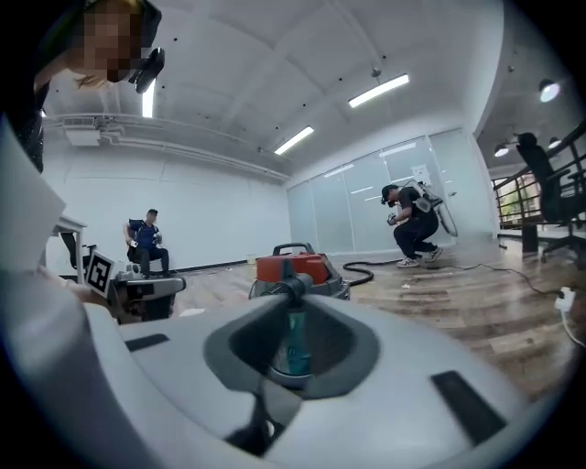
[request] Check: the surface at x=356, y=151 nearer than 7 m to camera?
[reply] Yes.
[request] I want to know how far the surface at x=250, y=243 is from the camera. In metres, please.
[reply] The surface at x=250, y=243 sits about 4.072 m away.
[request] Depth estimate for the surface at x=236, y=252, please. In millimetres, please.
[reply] Roughly 3766 mm.
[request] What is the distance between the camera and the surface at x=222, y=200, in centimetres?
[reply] Around 362.4 cm.
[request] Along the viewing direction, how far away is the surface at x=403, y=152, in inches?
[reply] 94.0 in or so.
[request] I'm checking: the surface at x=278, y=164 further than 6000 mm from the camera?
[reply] No.
